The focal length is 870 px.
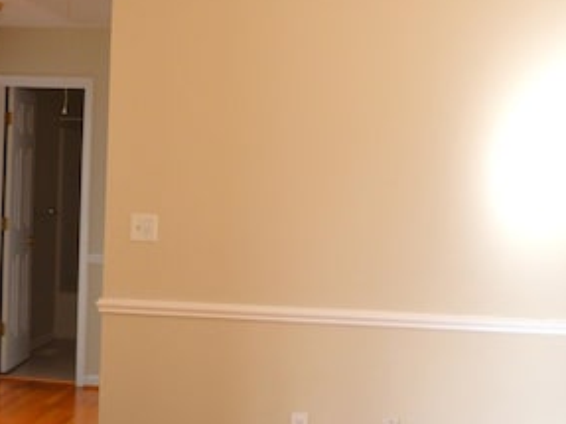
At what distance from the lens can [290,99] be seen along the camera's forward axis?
4027mm

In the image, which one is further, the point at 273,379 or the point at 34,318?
the point at 34,318

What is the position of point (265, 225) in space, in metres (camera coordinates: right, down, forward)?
(-0.08, 0.06, 4.06)

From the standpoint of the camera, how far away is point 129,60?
4083 millimetres

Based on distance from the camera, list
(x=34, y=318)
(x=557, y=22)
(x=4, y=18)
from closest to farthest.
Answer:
(x=557, y=22) → (x=4, y=18) → (x=34, y=318)

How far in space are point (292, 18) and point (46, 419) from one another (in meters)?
2.94

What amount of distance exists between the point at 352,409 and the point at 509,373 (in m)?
0.73

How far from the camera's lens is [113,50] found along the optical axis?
4.08 metres

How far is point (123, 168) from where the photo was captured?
13.5 ft

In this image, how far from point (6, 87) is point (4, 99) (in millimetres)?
87

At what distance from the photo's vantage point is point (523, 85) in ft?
13.0

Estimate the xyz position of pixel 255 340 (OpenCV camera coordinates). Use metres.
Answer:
(-0.13, 0.59, 4.09)

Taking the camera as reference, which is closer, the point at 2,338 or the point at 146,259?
the point at 146,259

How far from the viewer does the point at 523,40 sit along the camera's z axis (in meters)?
3.96

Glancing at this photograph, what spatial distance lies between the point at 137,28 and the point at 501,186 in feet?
6.10

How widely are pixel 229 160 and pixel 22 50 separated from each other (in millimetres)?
2810

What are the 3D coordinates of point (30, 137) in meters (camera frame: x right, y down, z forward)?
(-1.97, -0.58, 6.66)

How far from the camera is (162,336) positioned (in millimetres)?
4124

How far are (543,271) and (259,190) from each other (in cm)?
135

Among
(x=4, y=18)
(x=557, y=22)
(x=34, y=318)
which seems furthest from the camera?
(x=34, y=318)

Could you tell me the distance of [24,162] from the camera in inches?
258

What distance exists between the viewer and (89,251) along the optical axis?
19.8 feet
